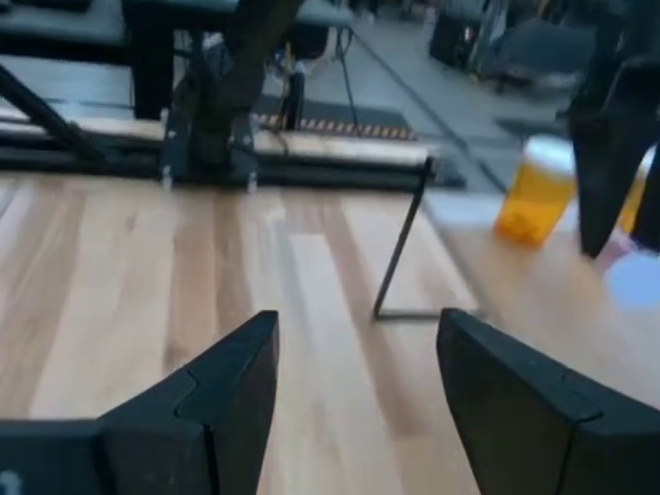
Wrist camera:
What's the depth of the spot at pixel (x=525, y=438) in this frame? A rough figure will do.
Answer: 7 centimeters
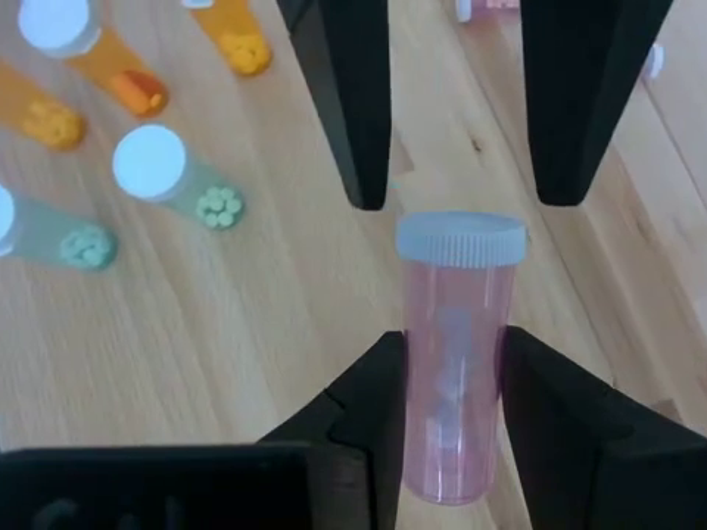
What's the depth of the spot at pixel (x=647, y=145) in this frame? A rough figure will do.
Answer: 35 centimeters
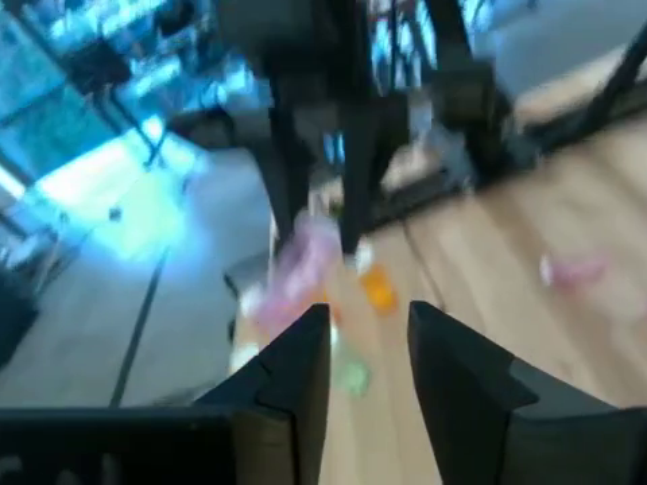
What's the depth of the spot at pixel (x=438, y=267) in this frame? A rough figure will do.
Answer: 59 centimeters
